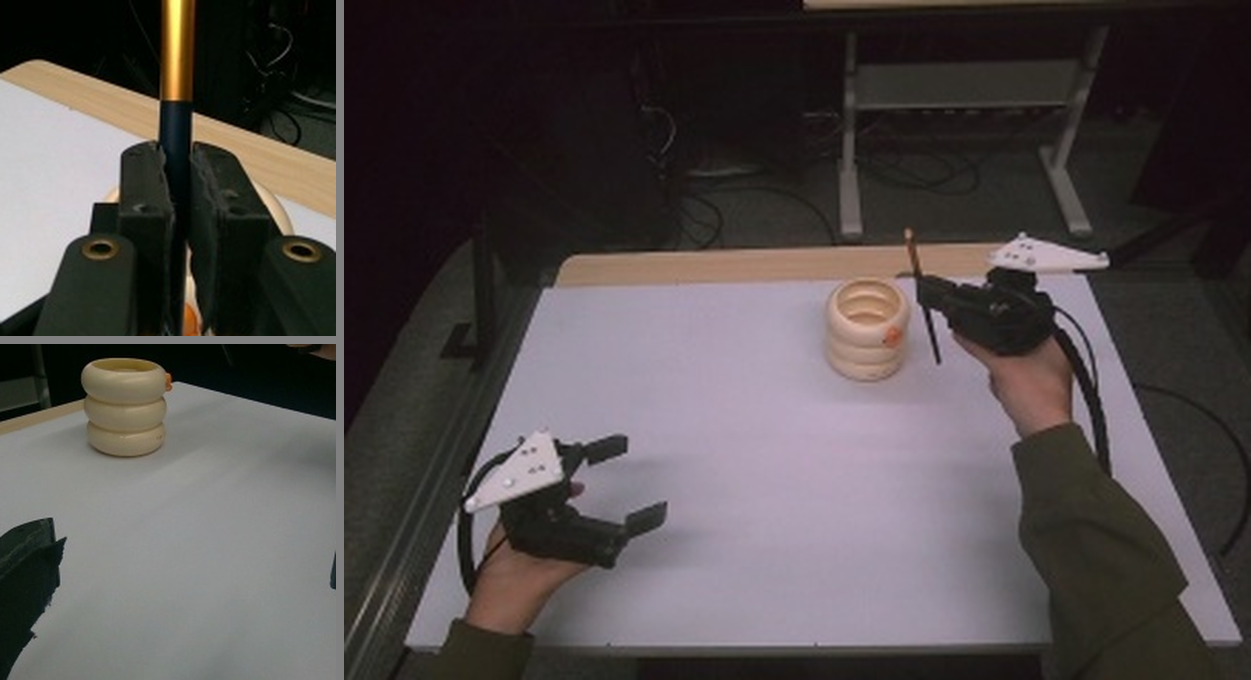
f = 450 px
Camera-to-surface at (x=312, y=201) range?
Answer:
0.403 m.
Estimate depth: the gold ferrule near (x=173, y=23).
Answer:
0.083 m.
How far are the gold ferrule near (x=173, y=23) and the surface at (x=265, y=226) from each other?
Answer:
0.041 m.
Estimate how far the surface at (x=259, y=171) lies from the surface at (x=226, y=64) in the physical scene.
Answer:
1.076 m.
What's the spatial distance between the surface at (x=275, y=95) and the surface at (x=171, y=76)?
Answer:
1.603 m.
